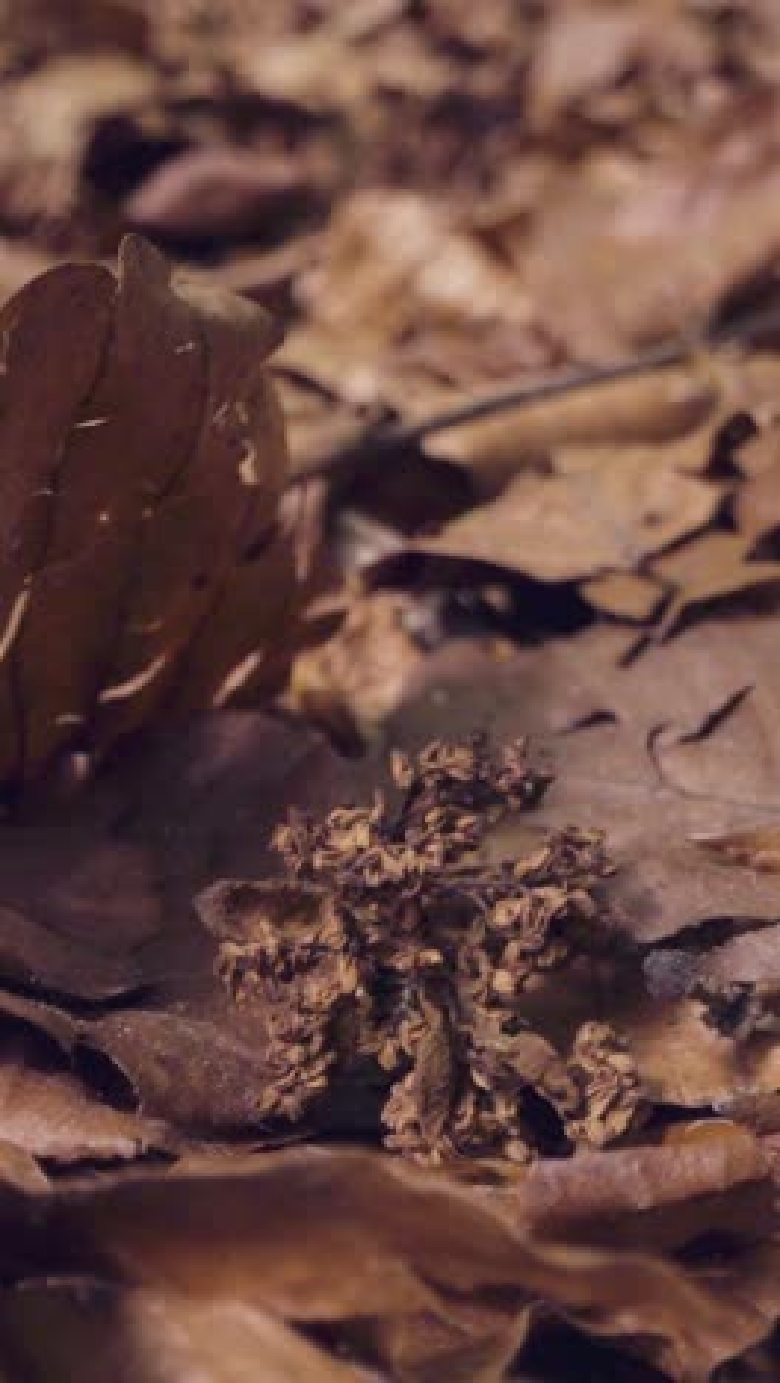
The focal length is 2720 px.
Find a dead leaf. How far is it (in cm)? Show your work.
Position in the image: (580, 521)
Edges: (421, 548), (716, 500)
Size in the image = √((716 - 421)² + (548 - 500)²) = 299 px
True size ≈ 5.5 cm
Depth = focal length × true size / size in the image = 2720 × 5.5 / 299 = 50.0 cm
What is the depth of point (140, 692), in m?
0.448
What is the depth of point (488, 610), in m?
0.498
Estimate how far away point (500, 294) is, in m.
0.616
